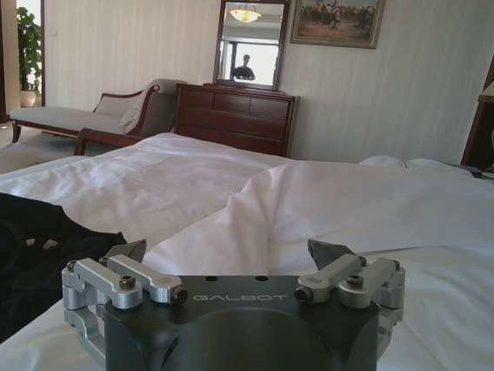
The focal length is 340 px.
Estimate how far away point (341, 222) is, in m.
0.47
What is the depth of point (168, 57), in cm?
384.8
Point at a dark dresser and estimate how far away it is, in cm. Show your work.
Location: (251, 119)
Opposite edges: (177, 107), (292, 125)
Span in pixels = √((292 − 177)² + (125 − 107)²) = 116 px
Actual span ≈ 114.4 cm
Distance = focal length × actual span ÷ span in pixels = 340 × 114.4 ÷ 116 = 335.3 cm
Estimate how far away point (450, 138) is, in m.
3.10
